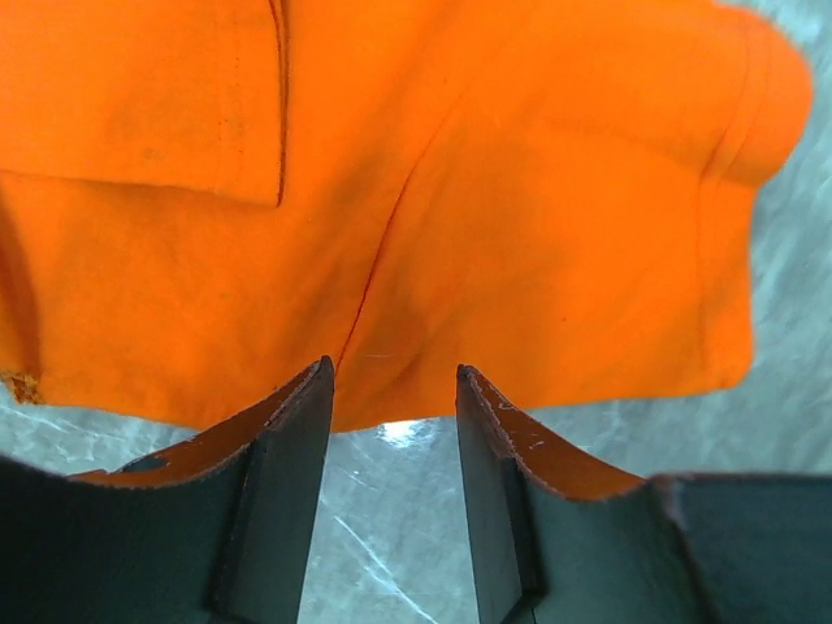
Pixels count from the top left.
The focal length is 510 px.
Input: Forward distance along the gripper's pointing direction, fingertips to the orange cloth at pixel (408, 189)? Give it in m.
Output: 0.066 m.
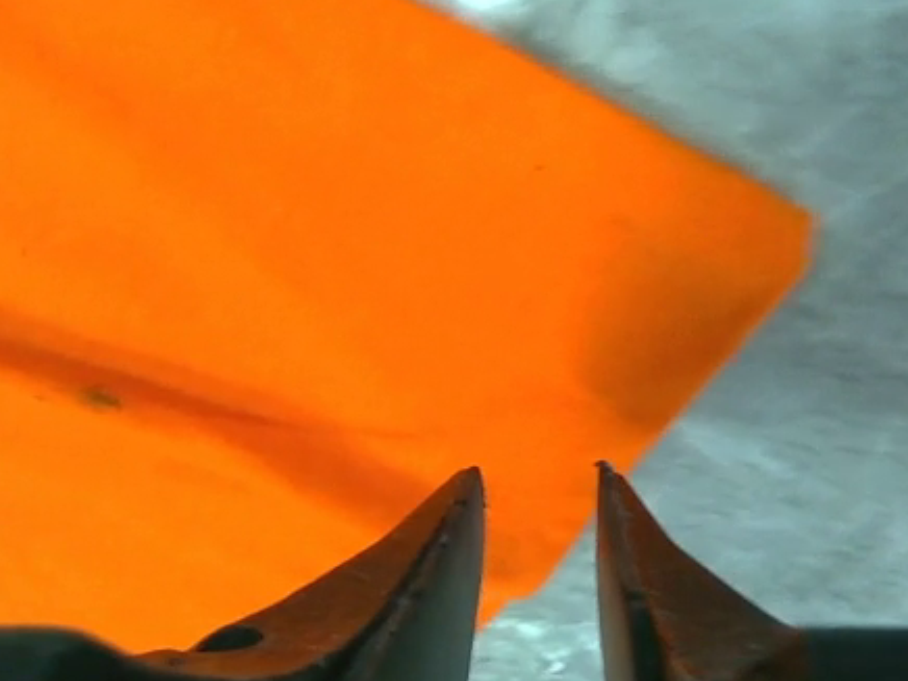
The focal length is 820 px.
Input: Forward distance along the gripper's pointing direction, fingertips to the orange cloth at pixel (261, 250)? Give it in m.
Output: 0.048 m.
